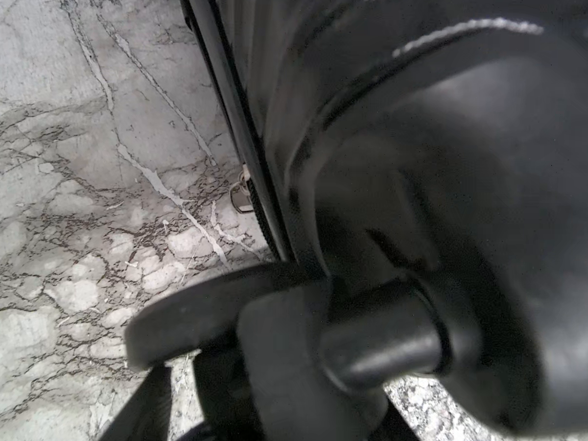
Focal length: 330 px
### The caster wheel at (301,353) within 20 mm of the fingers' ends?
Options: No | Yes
No

